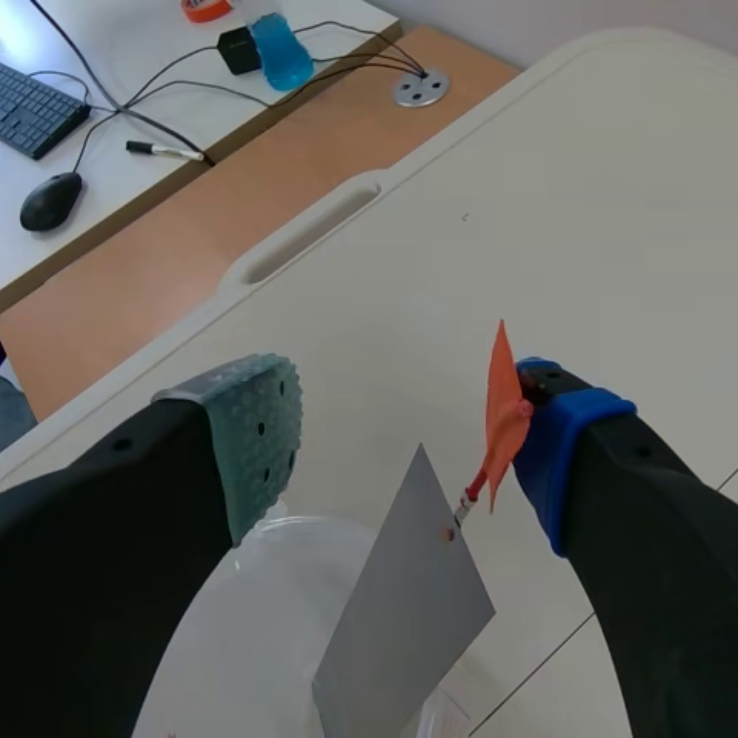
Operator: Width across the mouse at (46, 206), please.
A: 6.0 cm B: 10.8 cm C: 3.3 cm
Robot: A
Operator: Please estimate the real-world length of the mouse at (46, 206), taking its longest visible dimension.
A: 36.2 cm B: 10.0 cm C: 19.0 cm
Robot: B
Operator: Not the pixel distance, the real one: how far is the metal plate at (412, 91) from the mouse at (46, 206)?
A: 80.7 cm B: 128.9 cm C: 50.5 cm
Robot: C
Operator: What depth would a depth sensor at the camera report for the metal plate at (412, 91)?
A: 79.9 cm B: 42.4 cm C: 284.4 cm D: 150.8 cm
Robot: A
